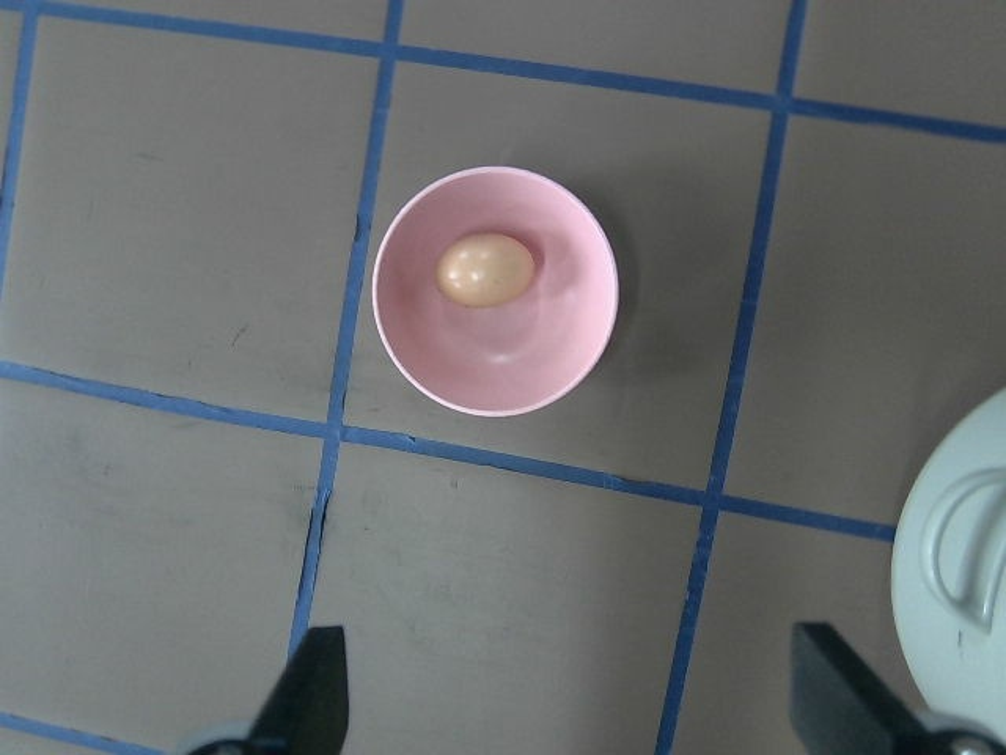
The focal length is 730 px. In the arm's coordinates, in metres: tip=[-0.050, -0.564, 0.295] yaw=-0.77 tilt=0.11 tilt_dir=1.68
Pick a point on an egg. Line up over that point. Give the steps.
Egg: at (488, 268)
Where the gripper would land: (567, 454)
Gap right in the image ~ -0.044 m
Gap up in the image ~ 0.112 m
Image right, in the arm's axes = (cos(yaw), sin(yaw)) = (cos(-0.77), sin(-0.77)) = (0.718, -0.696)
Image up, in the arm's axes = (-sin(yaw), cos(yaw)) = (0.696, 0.718)
Move = gap right * image right + gap up * image up = -0.044 * (0.718, -0.696) + 0.112 * (0.696, 0.718) = (0.046, 0.111) m
Goal = tip + move = (-0.050, -0.564) + (0.046, 0.111) = (-0.004, -0.453) m
Distance to move = sqrt(0.046**2 + 0.111**2) = 0.120 m
Lined up already (within 0.02 m)? 0.120 >= 0.02, so no
